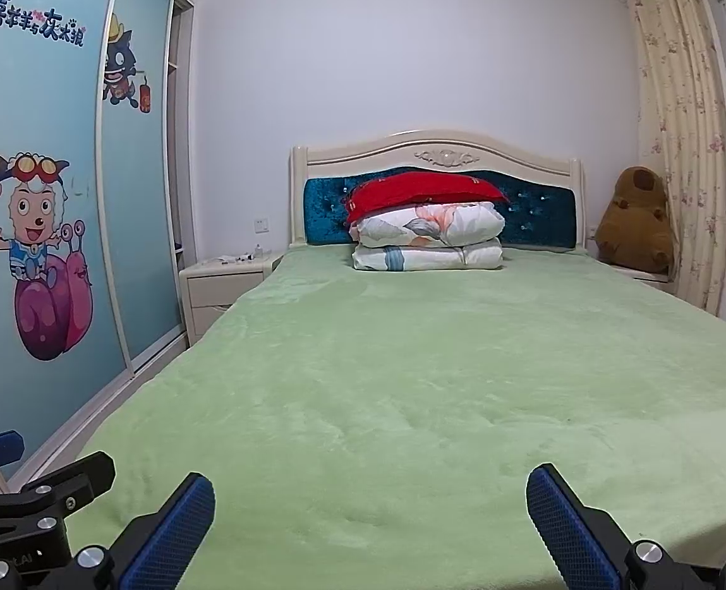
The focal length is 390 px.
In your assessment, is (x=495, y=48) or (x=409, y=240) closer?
(x=409, y=240)

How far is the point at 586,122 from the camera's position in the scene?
2026 millimetres

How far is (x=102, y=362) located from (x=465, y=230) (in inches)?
64.40

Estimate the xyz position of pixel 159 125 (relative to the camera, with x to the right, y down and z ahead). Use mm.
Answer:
(-1113, -998, 1818)

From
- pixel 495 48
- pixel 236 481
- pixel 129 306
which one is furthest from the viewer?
pixel 495 48

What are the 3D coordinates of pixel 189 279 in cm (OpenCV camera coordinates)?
(-93.4, -11.2, 196.3)

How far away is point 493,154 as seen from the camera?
211.9cm

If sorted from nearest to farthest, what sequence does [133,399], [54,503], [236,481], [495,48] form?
[54,503], [236,481], [133,399], [495,48]

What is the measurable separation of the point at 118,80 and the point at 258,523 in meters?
1.946

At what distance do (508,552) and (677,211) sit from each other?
2.438 m

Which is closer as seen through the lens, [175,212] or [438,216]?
[438,216]

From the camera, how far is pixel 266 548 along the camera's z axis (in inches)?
11.47

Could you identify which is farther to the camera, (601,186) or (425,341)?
(601,186)

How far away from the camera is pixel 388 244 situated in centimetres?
166.1

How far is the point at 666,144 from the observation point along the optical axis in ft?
5.726

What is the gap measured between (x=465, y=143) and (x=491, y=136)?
0.570 ft

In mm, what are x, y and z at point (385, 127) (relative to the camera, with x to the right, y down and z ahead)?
(122, -988, 2127)

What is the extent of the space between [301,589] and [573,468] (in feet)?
1.061

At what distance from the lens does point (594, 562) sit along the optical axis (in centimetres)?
6.2

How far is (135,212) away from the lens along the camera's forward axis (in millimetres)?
1658

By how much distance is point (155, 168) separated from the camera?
1828 millimetres

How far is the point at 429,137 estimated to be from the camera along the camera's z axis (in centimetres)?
212.1

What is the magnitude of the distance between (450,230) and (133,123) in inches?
63.49
